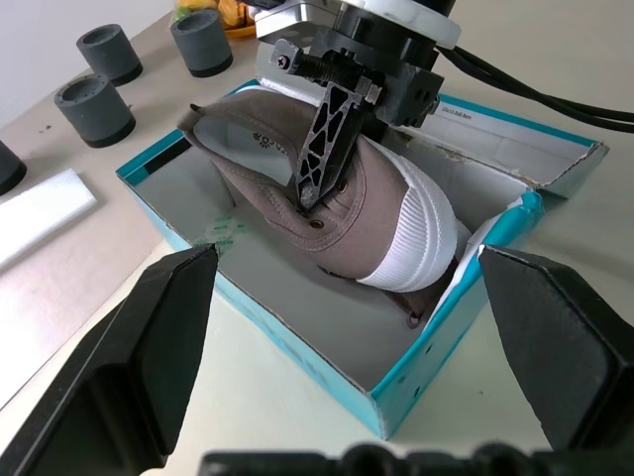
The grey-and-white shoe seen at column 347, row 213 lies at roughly 21.2 cm from the camera.
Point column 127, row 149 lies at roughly 43.0 cm from the camera.
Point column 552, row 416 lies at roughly 7.3 cm from the camera.
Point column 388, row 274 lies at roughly 20.8 cm from the camera.
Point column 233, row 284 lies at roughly 21.0 cm from the camera.
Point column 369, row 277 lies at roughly 21.3 cm from the camera.
